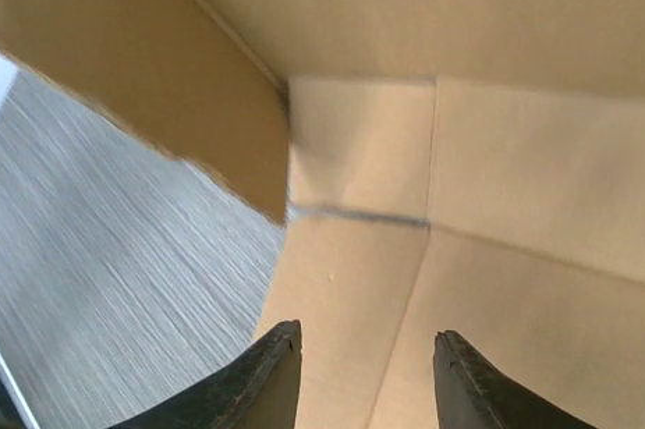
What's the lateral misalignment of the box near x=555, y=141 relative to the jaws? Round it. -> 7 cm to the right
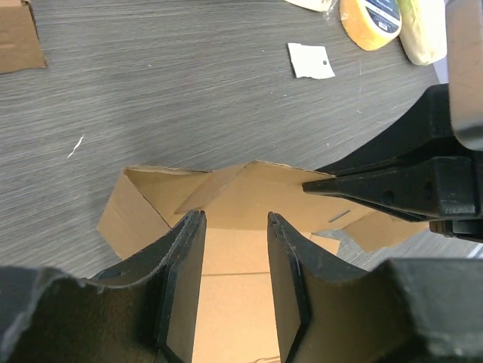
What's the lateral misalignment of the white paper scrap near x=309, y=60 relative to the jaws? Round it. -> 10 cm to the right
